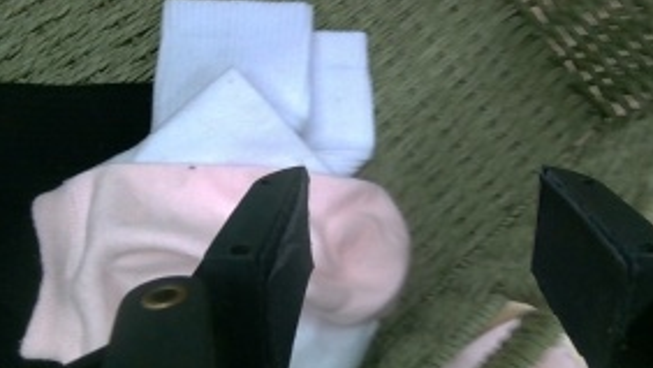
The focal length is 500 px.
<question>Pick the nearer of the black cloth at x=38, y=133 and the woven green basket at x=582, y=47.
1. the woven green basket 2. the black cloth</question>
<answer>2</answer>
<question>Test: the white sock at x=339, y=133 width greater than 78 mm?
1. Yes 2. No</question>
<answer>2</answer>
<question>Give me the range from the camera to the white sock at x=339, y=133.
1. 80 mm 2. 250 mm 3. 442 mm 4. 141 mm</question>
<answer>2</answer>
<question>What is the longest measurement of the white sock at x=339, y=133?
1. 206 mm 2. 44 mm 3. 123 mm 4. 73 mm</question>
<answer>4</answer>
